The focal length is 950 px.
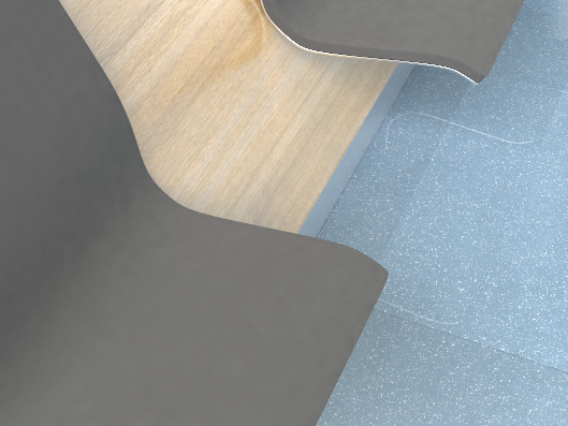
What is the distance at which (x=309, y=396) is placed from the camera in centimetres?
127

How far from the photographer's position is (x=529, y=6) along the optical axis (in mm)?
2447

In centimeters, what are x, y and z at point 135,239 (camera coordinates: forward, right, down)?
(147, -23, 4)

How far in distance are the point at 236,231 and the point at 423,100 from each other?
904 millimetres

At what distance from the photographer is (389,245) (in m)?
1.95

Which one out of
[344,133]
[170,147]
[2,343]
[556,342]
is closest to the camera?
[2,343]

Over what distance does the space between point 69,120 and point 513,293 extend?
3.10 feet

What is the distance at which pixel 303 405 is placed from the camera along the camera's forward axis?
4.14 feet

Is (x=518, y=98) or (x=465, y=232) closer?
(x=465, y=232)

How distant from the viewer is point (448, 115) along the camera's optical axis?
2.20m

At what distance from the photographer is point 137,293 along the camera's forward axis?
4.67 ft

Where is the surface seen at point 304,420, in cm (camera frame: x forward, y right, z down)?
(125, 3, 27)

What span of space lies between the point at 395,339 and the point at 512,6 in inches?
26.3

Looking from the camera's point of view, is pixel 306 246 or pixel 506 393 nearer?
pixel 306 246

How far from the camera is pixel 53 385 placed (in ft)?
4.34

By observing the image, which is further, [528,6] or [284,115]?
[528,6]

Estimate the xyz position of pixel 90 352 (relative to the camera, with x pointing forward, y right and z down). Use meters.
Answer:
(1.36, -0.28, 0.20)

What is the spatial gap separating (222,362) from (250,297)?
0.38 feet

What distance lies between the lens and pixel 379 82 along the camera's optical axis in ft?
7.19

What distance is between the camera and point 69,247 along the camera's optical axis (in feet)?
4.49

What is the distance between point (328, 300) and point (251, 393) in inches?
7.1

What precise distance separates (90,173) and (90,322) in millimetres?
217

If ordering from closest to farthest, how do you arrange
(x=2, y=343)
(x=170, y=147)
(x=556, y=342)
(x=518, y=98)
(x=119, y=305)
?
(x=2, y=343) → (x=119, y=305) → (x=170, y=147) → (x=556, y=342) → (x=518, y=98)
